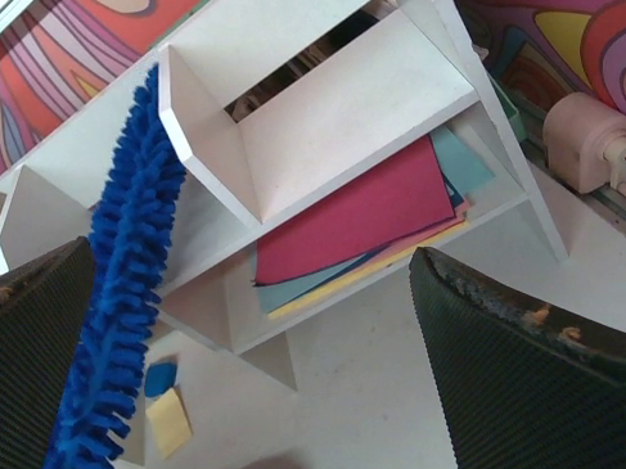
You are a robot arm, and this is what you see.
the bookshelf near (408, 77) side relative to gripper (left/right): right
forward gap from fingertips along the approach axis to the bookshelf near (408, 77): 0.240 meters
